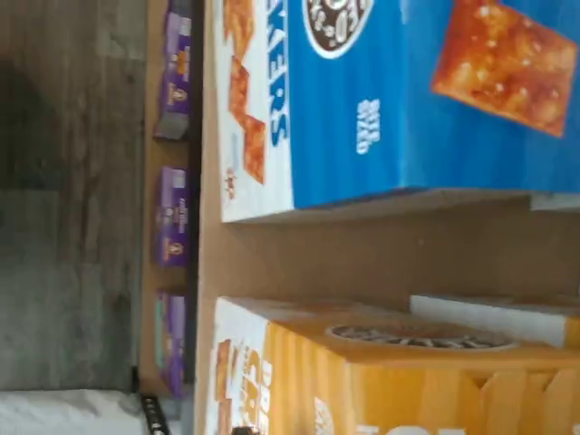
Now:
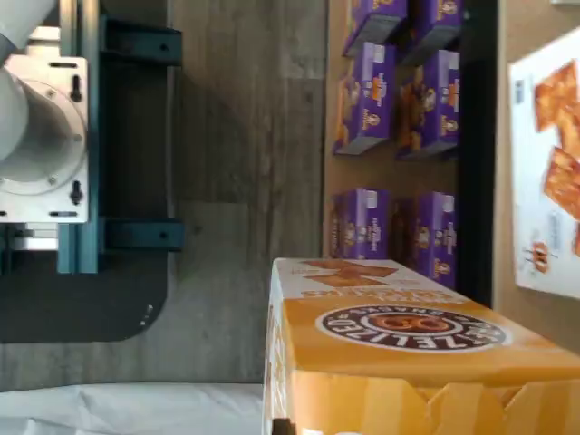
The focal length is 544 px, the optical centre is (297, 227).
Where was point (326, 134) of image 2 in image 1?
[146, 117]
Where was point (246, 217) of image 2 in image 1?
[56, 206]
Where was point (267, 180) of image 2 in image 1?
[82, 166]
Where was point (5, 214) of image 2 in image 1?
out of view
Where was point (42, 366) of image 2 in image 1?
out of view
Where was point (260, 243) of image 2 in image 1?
[74, 235]
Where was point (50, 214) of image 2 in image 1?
out of view
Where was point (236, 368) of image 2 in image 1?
[45, 373]
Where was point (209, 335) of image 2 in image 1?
[12, 339]
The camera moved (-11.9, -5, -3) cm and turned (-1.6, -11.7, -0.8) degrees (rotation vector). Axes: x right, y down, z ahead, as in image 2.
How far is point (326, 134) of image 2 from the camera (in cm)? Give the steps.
In image 1: (146, 117)
Lens distortion: small
Without the rotation = (146, 117) rotated by (1.6, 11.7, 0.8) degrees = (262, 104)
Parallax in x = 262 - 326 = -64 px
Pixels from centre = 262 - 297 = -35 px
Depth = (focal length * move right - pixels from centre * move ahead) / parallax = (544 * (-11.9) - (-35) * (-3)) / (-64) = (-6473.6 - 105) / (-64) = -6578.6 / (-64) = 102.8 cm
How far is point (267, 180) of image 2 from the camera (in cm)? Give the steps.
In image 1: (82, 166)
Lens distortion: small
Without the rotation = (82, 166) rotated by (1.6, 11.7, 0.8) degrees = (203, 152)
Parallax in x = 203 - 267 = -64 px
Pixels from centre = 203 - 297 = -94 px
Depth = (focal length * move right - pixels from centre * move ahead) / parallax = (544 * (-11.9) - (-94) * (-3)) / (-64) = (-6473.6 - 282) / (-64) = -6755.6 / (-64) = 105.6 cm
